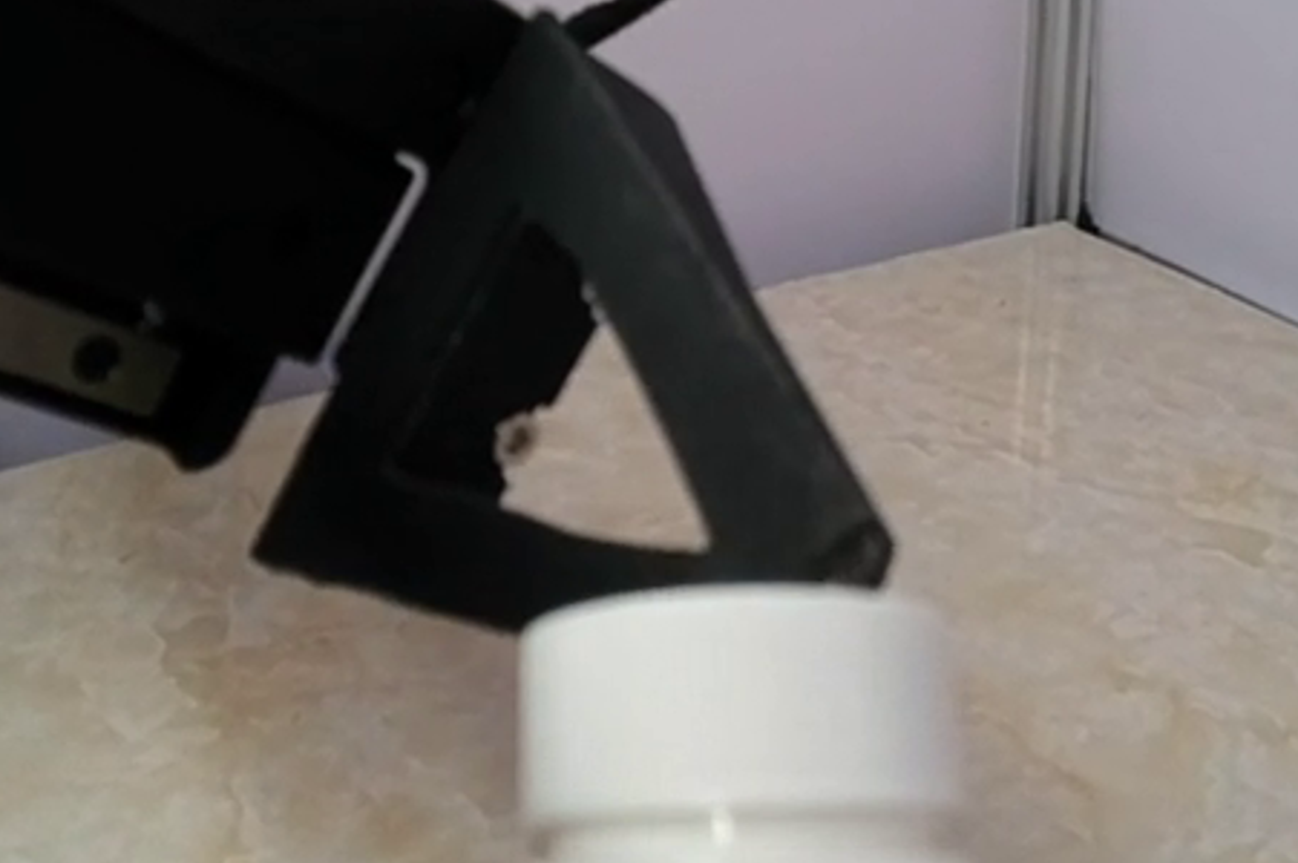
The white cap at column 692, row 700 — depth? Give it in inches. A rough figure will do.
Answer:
3
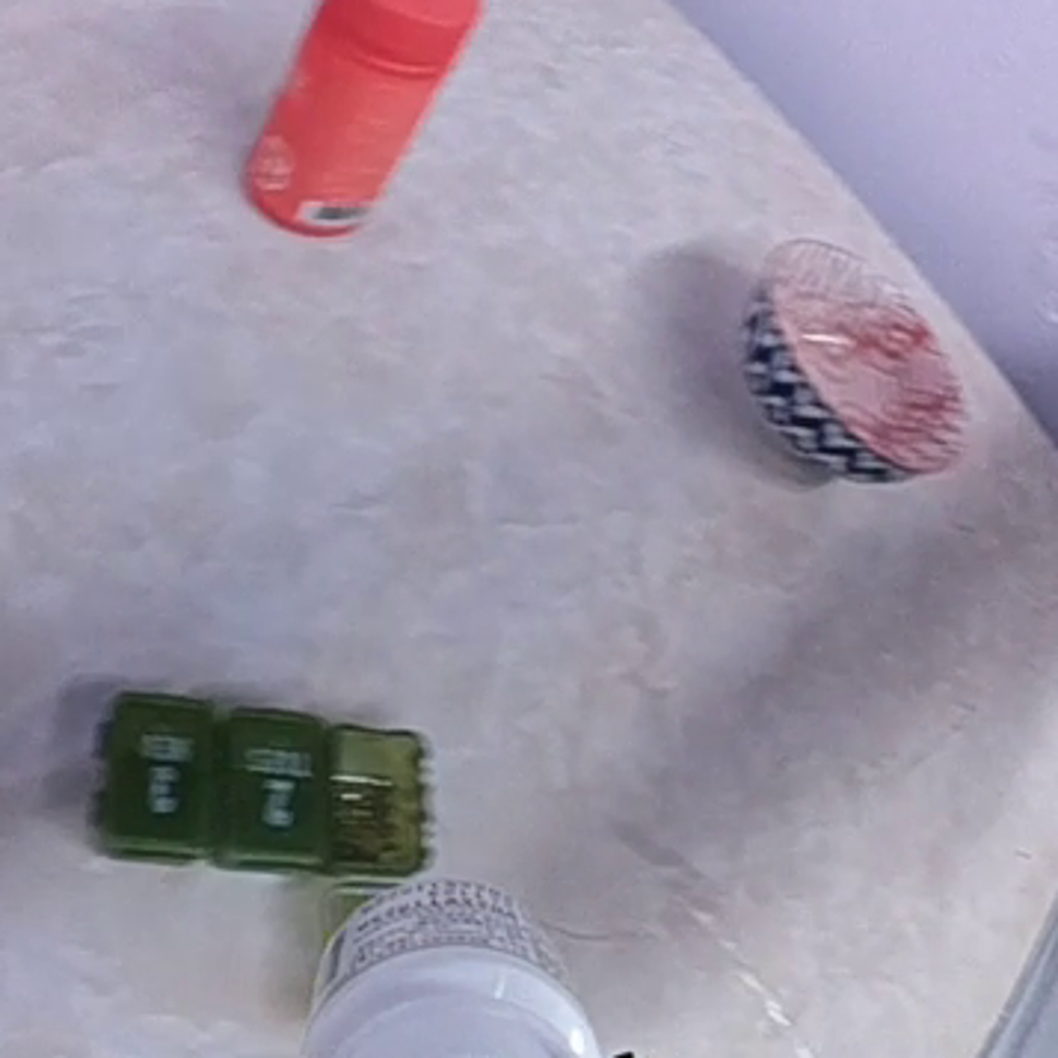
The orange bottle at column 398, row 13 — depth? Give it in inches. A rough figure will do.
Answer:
11
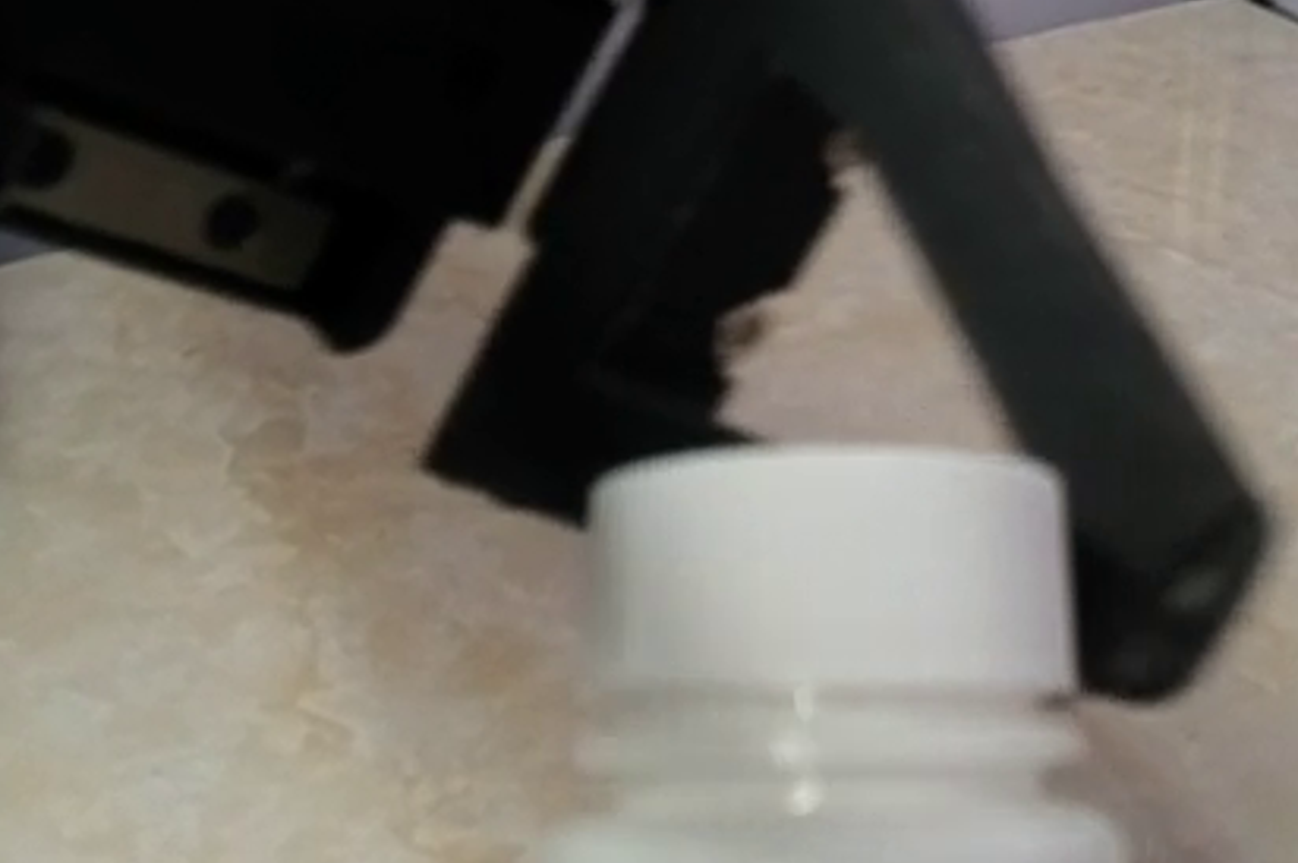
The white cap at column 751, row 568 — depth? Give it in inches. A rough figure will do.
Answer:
3
